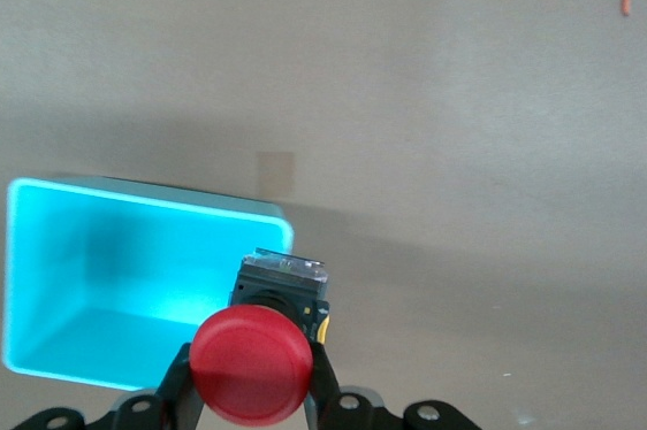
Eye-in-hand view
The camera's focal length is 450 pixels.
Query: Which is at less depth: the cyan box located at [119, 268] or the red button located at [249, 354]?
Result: The red button.
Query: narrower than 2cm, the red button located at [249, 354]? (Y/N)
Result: N.
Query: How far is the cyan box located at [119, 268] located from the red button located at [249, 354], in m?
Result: 0.207m.
